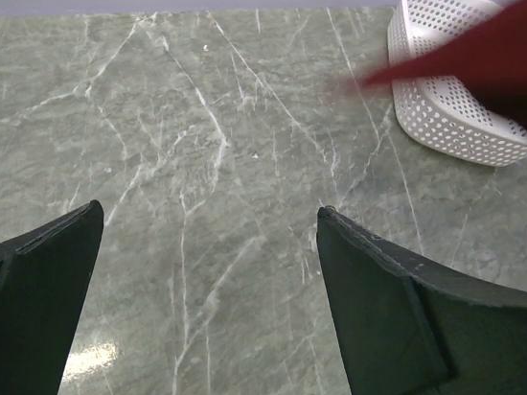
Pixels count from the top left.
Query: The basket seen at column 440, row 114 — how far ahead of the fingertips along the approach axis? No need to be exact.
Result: ~281 mm
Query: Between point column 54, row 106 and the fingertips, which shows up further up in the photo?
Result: point column 54, row 106
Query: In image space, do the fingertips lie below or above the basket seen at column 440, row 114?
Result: below
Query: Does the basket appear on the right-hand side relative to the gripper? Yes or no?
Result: yes
